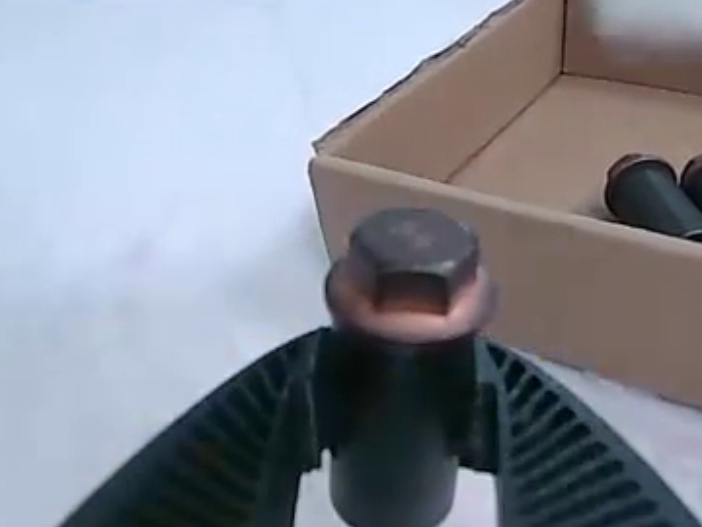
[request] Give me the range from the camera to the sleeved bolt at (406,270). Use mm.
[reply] 110 millimetres
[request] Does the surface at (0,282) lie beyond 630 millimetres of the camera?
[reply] no
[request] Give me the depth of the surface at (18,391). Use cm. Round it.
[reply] 23 centimetres
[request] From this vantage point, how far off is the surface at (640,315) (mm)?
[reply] 176 millimetres
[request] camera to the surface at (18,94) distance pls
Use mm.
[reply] 384 millimetres
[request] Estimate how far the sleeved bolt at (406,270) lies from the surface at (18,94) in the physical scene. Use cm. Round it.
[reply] 32 centimetres
